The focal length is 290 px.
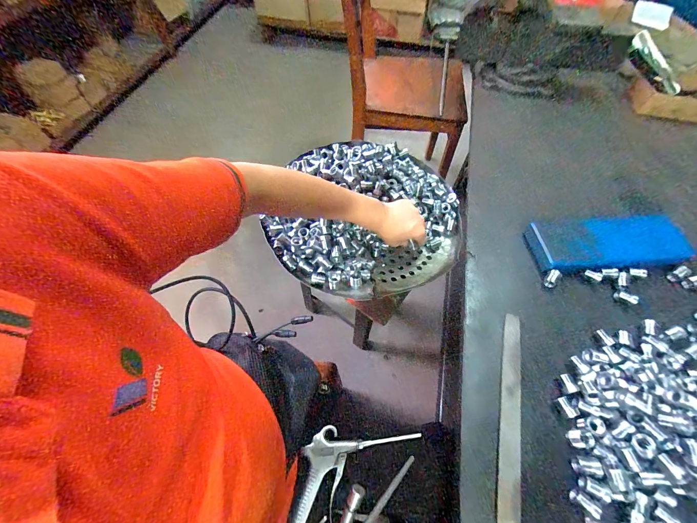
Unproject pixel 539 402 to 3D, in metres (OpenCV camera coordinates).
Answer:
(0.256, 0.188, 0.394)

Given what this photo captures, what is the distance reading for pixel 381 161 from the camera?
60.0 cm

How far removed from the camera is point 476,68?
2.849 ft

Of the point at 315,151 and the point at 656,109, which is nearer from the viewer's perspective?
the point at 315,151

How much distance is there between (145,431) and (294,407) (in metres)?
0.263

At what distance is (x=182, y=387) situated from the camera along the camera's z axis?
0.257 metres

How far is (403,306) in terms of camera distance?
1.131 metres

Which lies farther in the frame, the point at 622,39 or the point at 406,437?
the point at 622,39

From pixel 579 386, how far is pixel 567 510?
13.8cm

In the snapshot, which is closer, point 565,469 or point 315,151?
point 565,469

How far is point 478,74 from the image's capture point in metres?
0.886

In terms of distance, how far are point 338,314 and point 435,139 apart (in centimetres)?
100.4

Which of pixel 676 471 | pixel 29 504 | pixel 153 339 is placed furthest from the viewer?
pixel 676 471

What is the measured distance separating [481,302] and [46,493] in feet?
1.595

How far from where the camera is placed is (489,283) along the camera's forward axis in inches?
19.08

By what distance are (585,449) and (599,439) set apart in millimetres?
21

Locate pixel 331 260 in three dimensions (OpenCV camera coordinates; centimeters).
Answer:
(-3.0, -0.1, 50.5)

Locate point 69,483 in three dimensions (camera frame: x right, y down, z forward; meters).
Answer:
(-0.146, 0.116, 0.154)

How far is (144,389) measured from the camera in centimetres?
21.0

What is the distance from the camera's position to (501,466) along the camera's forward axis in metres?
0.354

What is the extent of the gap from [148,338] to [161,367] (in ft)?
0.085

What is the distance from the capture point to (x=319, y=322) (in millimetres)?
1024

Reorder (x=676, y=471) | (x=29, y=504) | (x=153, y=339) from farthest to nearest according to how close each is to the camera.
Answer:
(x=676, y=471), (x=153, y=339), (x=29, y=504)
